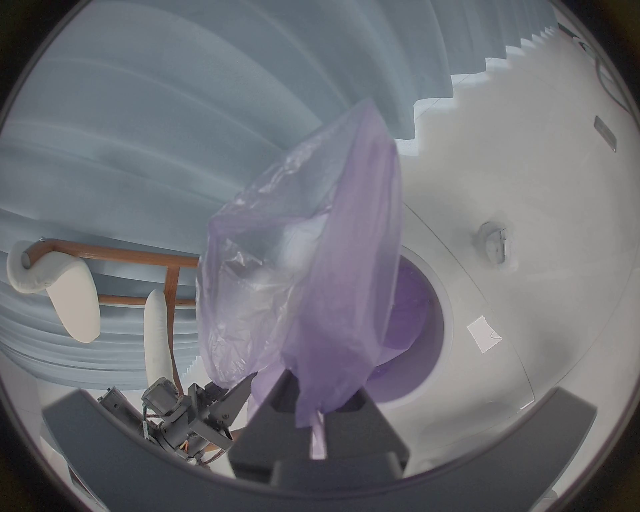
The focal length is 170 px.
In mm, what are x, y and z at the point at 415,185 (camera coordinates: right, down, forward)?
(250, -183, 390)

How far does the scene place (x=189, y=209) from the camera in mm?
327

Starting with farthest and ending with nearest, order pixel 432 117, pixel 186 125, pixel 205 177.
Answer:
1. pixel 432 117
2. pixel 205 177
3. pixel 186 125

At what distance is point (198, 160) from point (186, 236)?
18.9cm

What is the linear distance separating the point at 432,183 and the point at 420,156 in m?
0.090

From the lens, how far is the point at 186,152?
20.4 centimetres

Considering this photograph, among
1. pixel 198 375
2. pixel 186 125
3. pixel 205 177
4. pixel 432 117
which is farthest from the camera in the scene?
pixel 198 375

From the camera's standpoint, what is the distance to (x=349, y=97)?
0.302 metres

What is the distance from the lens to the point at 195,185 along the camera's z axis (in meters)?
0.290

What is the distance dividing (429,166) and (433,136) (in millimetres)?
99

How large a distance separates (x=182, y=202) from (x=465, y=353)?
703 mm

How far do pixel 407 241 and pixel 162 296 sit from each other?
1.840 feet

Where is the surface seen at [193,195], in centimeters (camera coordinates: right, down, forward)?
(-27.9, -13.7, 32.4)

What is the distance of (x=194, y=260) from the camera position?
337 mm

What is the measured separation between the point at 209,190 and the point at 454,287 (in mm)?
570

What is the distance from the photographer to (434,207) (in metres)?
0.359

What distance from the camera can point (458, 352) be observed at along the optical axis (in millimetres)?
284

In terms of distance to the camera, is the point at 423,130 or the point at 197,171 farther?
the point at 423,130

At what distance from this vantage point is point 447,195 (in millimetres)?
340

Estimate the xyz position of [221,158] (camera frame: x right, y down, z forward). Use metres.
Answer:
(-0.167, -0.169, 0.250)

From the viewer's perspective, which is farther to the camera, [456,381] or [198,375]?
[198,375]

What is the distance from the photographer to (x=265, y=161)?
1.050 feet

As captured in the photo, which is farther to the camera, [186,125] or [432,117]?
[432,117]
